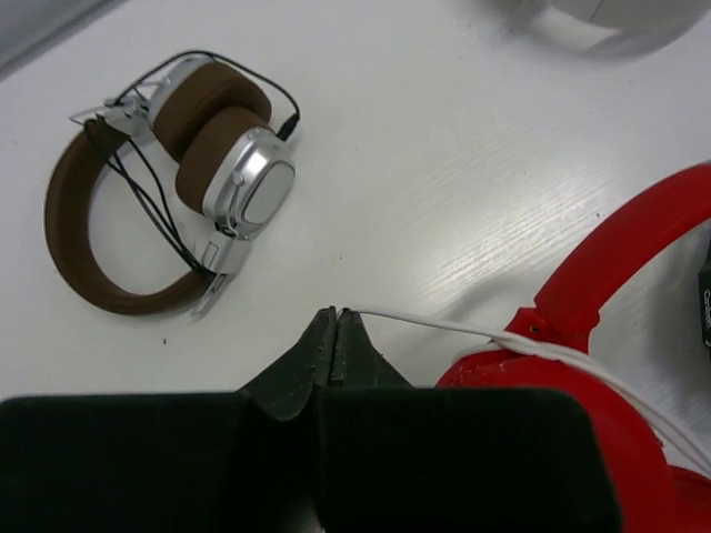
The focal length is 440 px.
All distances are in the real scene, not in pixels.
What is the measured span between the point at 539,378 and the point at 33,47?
458 mm

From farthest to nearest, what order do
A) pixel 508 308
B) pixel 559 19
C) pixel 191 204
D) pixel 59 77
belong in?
pixel 59 77 > pixel 559 19 > pixel 508 308 > pixel 191 204

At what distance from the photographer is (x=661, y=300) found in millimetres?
290

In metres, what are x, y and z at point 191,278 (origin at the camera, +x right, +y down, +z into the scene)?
(-0.110, 0.007, 0.284)

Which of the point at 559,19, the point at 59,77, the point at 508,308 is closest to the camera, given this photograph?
the point at 508,308

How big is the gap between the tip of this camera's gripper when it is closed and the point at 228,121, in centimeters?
17.0

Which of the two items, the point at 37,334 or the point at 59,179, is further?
the point at 37,334

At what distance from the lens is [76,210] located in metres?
0.322

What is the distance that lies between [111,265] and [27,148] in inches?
5.00

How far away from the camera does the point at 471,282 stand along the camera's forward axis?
30.3 cm

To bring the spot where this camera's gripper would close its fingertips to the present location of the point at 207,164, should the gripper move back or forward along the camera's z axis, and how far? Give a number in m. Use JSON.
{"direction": "forward", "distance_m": 0.109}

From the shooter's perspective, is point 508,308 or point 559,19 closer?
point 508,308

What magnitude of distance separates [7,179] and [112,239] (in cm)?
10.9

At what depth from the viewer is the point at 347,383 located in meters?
0.085

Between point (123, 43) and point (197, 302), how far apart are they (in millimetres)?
224

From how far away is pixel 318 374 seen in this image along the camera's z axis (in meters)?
0.090

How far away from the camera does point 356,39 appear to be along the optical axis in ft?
1.091

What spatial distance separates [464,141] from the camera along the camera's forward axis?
1.034 ft

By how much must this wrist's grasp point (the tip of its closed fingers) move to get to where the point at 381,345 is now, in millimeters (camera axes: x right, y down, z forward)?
(22, 37, 156)

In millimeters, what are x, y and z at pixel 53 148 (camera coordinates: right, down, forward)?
(-246, -96, 347)

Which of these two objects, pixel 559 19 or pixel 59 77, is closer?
pixel 559 19

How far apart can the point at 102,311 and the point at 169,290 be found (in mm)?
81

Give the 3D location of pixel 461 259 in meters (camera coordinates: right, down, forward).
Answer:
(0.071, -0.006, 0.306)

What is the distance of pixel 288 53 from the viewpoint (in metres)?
0.337

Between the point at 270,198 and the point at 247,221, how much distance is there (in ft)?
0.074

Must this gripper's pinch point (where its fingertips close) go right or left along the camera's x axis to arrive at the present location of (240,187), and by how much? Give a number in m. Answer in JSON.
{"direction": "left", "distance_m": 0.065}

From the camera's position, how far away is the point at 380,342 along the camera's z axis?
305 millimetres
